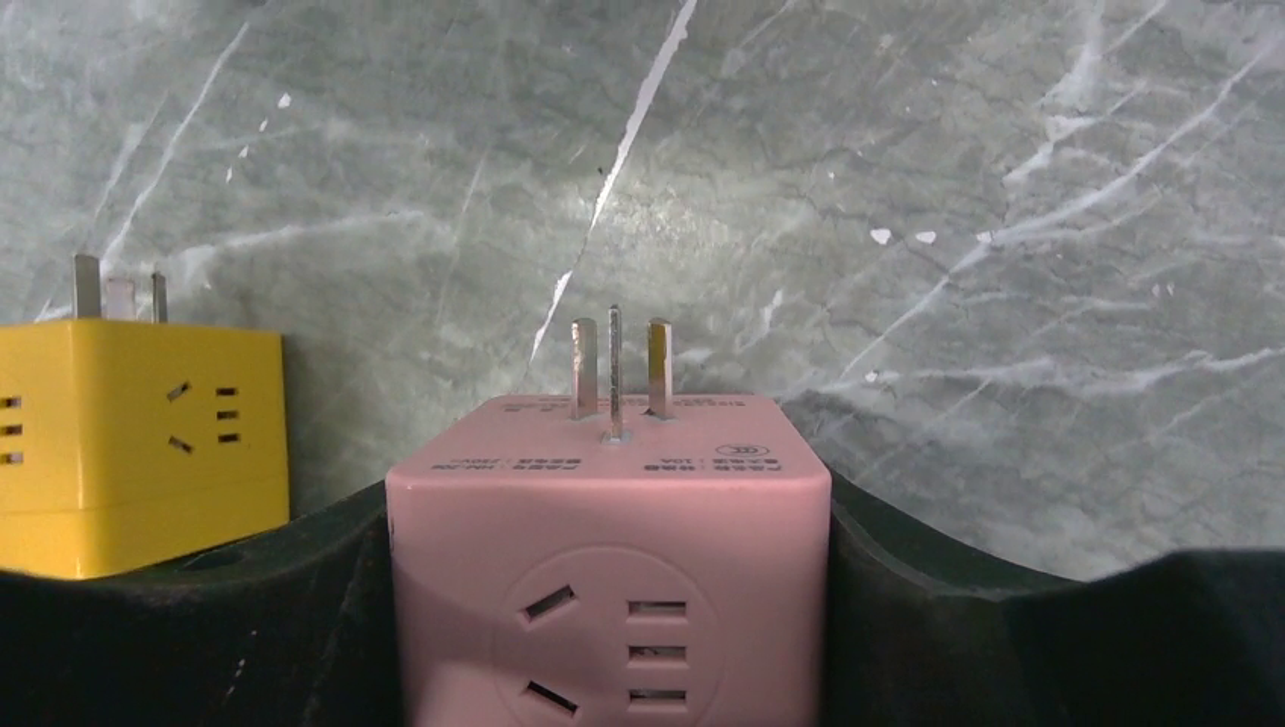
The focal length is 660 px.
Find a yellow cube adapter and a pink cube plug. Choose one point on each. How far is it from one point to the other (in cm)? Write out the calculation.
Yellow cube adapter: at (138, 439), depth ≈ 15.4 cm
Pink cube plug: at (606, 576), depth ≈ 8.7 cm
Difference in the image plane ≈ 11.6 cm
Depth difference = 15.4 - 8.7 = 6.7 cm
Total distance = √(difference in the image plane² + depth difference²) = √(11.6² + 6.7²) = 13.4 cm
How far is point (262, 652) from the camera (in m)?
0.062
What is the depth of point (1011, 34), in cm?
15.2
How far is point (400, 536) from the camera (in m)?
0.090
